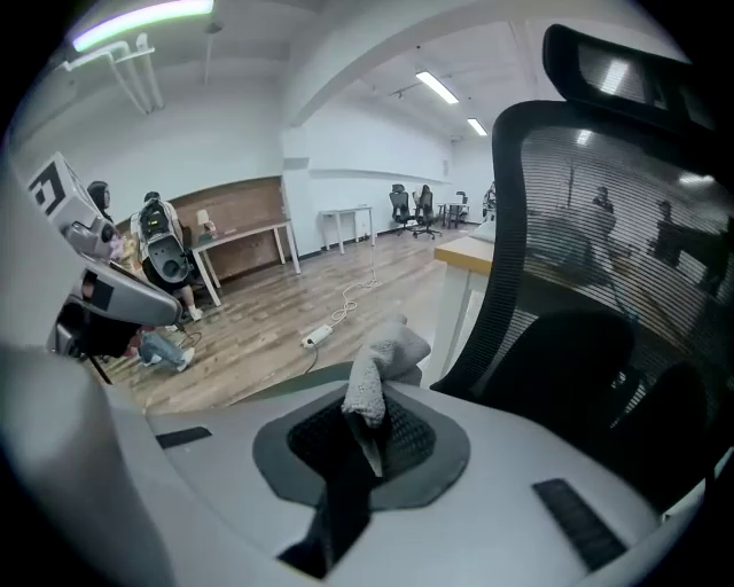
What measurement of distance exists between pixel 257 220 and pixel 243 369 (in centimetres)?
225.3

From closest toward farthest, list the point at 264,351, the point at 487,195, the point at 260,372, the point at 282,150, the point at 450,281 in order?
the point at 450,281 < the point at 260,372 < the point at 264,351 < the point at 282,150 < the point at 487,195

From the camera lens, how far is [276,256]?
2629mm

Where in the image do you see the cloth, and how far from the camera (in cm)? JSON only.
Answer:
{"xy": [385, 352], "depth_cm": 11.0}

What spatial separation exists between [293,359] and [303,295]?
866mm

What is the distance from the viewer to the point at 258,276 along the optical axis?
7.583 ft

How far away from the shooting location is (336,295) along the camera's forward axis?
171.2cm

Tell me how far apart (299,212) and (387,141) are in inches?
96.87

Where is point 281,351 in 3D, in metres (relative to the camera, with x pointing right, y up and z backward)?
(-0.611, -0.383, -1.090)

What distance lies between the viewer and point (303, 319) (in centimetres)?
140.1

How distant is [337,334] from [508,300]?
1.144 metres

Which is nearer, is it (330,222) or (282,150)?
(282,150)

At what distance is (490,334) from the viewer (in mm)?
199

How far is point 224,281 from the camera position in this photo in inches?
85.67

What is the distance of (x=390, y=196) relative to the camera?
357.5 centimetres

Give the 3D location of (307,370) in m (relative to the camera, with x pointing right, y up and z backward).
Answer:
(-0.368, -0.445, -0.948)

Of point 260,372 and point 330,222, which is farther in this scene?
point 330,222

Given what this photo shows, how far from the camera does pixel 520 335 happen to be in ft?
0.552
